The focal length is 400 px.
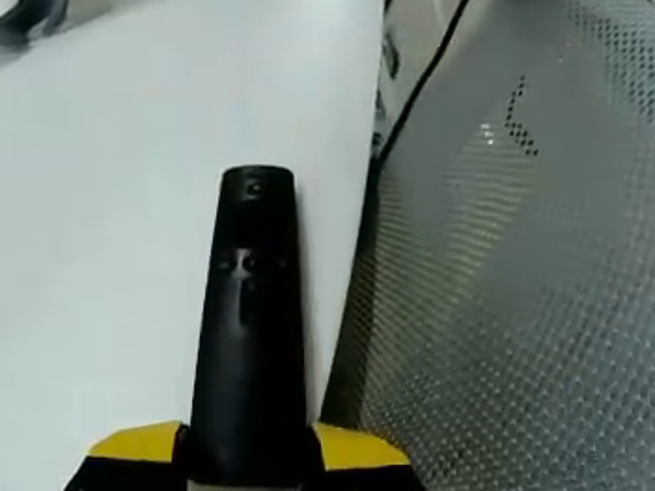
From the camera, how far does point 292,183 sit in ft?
0.625

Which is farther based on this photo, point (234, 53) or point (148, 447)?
point (234, 53)

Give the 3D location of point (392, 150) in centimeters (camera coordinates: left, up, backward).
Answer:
(-4.0, 5.5, -22.7)

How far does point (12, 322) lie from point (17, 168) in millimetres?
127

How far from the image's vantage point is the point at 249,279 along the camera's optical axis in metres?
0.132

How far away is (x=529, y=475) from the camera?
0.283ft

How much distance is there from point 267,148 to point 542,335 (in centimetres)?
18.4

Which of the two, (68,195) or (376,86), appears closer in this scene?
(68,195)

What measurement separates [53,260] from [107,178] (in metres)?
0.064

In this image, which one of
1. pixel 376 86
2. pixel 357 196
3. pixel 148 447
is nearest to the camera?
pixel 148 447

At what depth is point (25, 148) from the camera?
21.1cm

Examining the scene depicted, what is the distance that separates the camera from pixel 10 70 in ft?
1.010

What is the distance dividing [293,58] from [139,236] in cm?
24.5

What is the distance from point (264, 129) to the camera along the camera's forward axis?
0.247m

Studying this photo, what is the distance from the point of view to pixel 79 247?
16.3 cm

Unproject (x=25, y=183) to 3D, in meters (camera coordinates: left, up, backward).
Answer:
(0.183, 0.037, -0.187)

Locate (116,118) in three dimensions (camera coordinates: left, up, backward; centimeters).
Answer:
(14.9, 9.2, -24.3)

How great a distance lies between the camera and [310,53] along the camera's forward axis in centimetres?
35.3

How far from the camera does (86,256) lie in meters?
0.160

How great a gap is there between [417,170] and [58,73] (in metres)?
0.350

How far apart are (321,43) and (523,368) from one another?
36.9cm

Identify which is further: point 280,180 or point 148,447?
point 280,180

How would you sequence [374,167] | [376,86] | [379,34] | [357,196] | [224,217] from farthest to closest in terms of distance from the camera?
[379,34], [376,86], [374,167], [357,196], [224,217]
